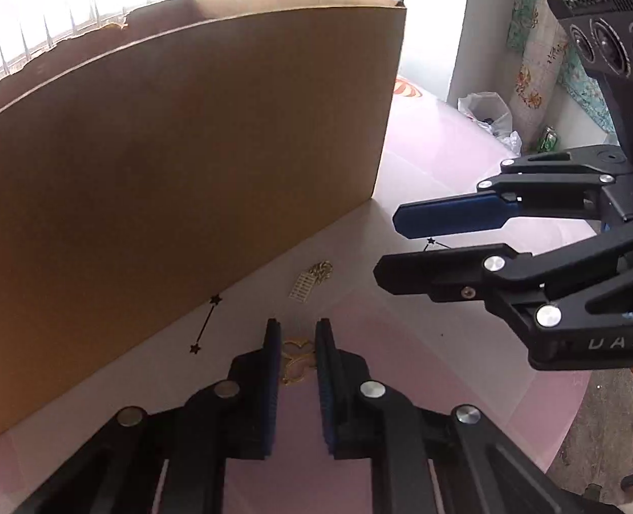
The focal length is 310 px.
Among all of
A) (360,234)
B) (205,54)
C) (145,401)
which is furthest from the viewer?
(360,234)

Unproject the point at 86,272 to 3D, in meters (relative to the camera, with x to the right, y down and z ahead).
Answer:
(-0.071, 0.005, 0.079)

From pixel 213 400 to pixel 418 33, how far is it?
53.55 inches

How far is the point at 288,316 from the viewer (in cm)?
13.9

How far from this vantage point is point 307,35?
0.254 ft

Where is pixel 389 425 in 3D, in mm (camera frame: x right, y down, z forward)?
(18, 39, 64)

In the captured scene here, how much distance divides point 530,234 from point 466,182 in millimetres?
62

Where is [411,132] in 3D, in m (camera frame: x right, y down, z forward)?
(0.086, -0.110, 0.255)

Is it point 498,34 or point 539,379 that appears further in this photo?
point 498,34

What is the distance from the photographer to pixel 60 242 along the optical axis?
6.5cm

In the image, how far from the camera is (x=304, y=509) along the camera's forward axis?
0.287 feet

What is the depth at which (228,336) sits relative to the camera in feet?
0.430

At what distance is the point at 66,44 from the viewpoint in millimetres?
140

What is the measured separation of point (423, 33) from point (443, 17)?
121 millimetres

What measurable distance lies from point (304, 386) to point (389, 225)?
0.103m

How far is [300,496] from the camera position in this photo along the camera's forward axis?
0.090 metres

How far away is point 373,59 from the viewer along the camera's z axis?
0.104 meters

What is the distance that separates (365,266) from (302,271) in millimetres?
32

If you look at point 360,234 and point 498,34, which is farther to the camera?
point 498,34

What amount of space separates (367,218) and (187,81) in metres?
0.133

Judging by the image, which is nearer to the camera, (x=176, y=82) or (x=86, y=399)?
(x=176, y=82)

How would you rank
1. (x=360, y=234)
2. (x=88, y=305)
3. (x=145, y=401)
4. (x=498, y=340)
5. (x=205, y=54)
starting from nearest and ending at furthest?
(x=205, y=54) → (x=88, y=305) → (x=145, y=401) → (x=498, y=340) → (x=360, y=234)

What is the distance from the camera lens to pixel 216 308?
0.457 feet
